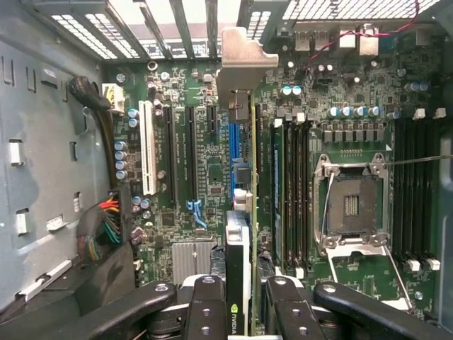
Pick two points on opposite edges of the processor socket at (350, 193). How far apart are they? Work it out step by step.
True span ≈ 8.1 cm
Edge pixels: (350, 162), (351, 243)
Span in pixels = √((351 - 350)² + (243 - 162)²) = 81 px
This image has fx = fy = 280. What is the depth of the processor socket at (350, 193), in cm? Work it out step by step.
Distance from the camera = focal length × true span / span in pixels = 280 × 8.1 / 81 = 28.0 cm
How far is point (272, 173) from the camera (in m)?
0.271
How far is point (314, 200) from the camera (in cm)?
27.6
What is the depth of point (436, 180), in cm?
27.9
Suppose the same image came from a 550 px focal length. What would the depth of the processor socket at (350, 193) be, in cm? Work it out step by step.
Distance from the camera = focal length × true span / span in pixels = 550 × 8.1 / 81 = 55.0 cm
